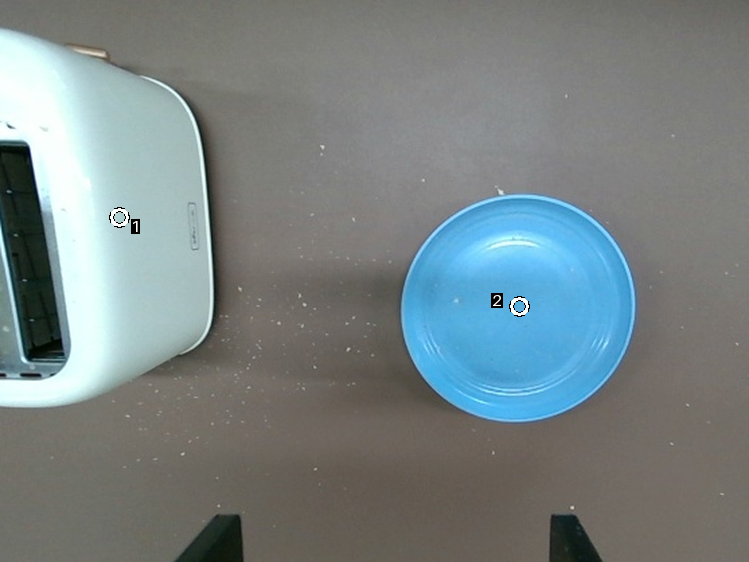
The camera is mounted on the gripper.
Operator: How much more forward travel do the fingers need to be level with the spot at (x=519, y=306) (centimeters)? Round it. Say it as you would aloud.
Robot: Thirty centimetres
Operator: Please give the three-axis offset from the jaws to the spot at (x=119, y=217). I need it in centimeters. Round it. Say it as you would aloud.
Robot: Eighteen centimetres left, twelve centimetres up, sixteen centimetres forward
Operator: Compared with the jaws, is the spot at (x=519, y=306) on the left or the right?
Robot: Right
